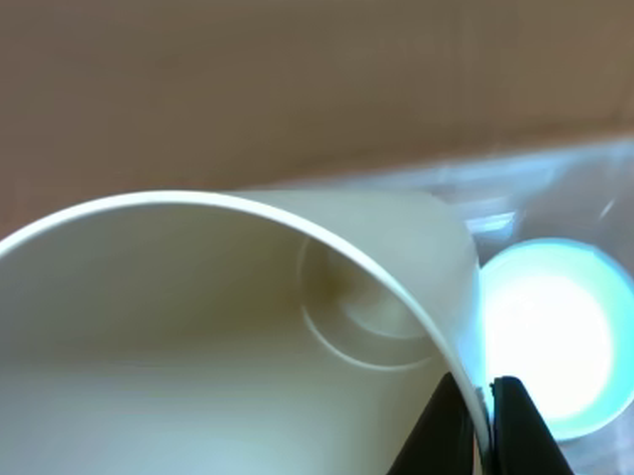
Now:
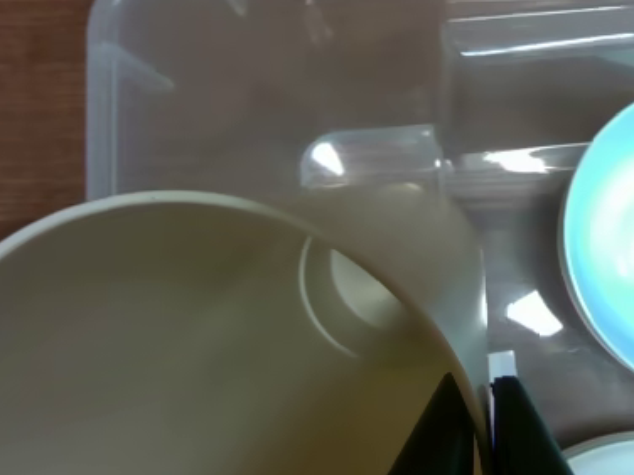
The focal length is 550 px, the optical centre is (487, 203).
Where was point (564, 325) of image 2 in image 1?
hidden
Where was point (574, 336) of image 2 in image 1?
hidden
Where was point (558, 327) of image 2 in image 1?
hidden
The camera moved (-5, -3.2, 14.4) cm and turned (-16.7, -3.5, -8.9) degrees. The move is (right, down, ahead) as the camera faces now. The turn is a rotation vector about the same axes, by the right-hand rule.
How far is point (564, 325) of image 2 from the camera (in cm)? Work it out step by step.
Match in image 1: hidden, so can't triangulate
Depth: about 26.2 cm
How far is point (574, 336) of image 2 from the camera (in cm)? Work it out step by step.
Match in image 1: hidden, so can't triangulate
Depth: about 26.1 cm
